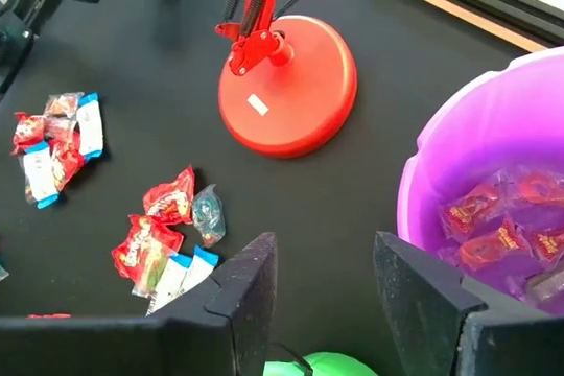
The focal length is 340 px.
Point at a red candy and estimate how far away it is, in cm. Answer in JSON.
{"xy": [493, 245], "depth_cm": 26.6}
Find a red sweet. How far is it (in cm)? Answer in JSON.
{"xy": [168, 197], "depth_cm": 37.6}
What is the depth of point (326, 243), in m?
0.333
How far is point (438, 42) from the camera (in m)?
0.321
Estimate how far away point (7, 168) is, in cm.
51.1
